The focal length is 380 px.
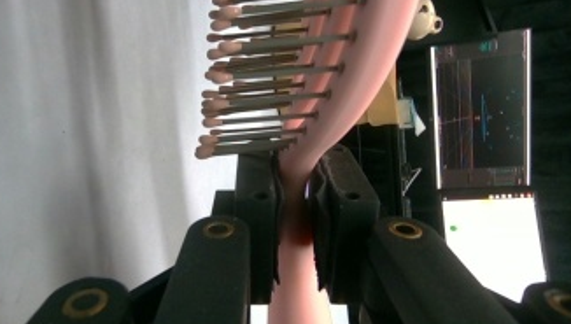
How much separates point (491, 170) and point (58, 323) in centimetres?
182.3

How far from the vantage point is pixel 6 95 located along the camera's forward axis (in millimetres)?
77

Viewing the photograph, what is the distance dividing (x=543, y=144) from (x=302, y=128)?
7.546ft

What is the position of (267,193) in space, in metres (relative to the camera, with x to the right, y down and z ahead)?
(-0.004, 0.007, 0.079)

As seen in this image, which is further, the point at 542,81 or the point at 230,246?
the point at 542,81

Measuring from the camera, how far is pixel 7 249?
7.6 centimetres

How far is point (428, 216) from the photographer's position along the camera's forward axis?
170.9 centimetres

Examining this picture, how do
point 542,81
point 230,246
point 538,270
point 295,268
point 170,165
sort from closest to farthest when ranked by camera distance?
point 230,246 → point 295,268 → point 170,165 → point 538,270 → point 542,81

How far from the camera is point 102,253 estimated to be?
0.333 feet

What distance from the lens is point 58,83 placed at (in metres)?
0.090

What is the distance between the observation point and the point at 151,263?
0.399 ft

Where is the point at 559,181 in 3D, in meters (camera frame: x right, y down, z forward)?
(1.366, 0.096, 1.985)

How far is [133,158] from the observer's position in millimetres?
116

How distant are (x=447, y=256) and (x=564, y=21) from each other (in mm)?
2411

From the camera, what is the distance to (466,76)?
1.629 metres

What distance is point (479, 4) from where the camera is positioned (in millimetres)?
1570

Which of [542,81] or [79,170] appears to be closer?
[79,170]

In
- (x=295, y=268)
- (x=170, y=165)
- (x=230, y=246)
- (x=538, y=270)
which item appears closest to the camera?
(x=230, y=246)

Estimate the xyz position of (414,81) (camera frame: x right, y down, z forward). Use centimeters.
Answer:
(56.0, -35.3, 170.3)

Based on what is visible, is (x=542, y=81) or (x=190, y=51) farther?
(x=542, y=81)

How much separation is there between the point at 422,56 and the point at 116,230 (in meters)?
1.771

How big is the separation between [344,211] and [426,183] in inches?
68.25

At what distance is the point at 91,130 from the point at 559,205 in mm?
2374
